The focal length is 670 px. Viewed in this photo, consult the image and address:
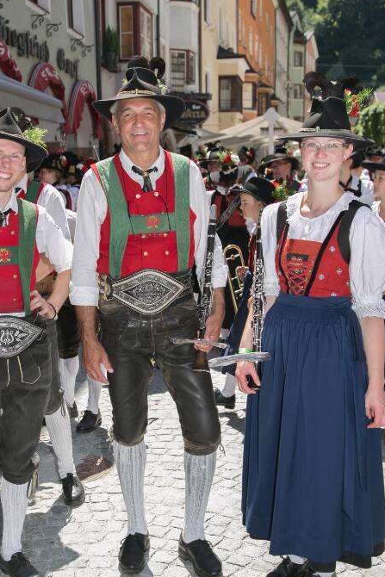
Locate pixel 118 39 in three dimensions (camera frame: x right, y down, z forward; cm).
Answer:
(-210, -704, 1914)

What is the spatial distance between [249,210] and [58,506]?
2.87 meters

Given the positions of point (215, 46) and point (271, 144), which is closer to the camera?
point (271, 144)

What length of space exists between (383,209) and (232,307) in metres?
2.26

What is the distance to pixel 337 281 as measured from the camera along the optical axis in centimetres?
303

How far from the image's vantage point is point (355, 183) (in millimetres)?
7021

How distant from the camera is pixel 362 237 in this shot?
9.65ft

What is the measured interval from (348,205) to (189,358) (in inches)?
42.4

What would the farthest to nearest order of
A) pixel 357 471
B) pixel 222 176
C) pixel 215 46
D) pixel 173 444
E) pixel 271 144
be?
pixel 215 46
pixel 271 144
pixel 222 176
pixel 173 444
pixel 357 471

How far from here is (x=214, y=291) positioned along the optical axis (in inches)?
138

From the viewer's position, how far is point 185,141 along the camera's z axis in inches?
1073

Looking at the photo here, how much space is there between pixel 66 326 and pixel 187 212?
7.84ft

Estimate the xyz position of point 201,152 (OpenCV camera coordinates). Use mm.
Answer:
(280, -4113, 20414)

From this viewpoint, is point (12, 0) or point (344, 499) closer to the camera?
point (344, 499)

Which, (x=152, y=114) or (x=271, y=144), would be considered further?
(x=271, y=144)

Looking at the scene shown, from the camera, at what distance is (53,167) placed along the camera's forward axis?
787 centimetres

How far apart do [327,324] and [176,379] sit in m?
0.84

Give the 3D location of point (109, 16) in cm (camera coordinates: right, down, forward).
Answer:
(-236, -772, 1928)

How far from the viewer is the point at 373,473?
310cm

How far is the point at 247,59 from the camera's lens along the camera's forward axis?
37518 millimetres

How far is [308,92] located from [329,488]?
1.92m

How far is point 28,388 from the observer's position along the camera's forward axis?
3174mm

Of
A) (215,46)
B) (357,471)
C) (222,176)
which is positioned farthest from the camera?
(215,46)
